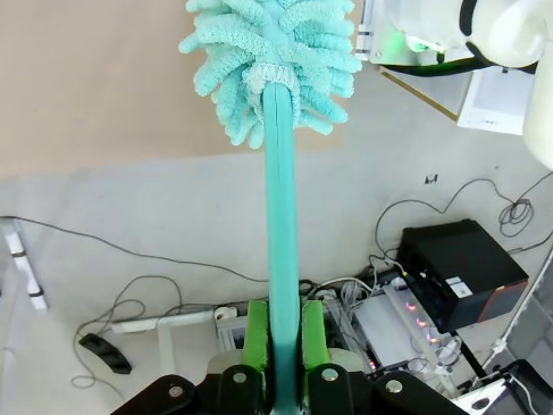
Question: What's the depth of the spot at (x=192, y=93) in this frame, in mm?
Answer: 443 mm

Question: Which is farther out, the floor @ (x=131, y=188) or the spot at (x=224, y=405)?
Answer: The floor @ (x=131, y=188)

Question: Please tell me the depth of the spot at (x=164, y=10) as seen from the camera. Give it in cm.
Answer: 38.3 cm

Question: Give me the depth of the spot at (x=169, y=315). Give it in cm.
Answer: 186.3 cm

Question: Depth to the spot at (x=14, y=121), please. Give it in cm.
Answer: 39.3 cm

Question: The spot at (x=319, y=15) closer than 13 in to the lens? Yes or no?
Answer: Yes

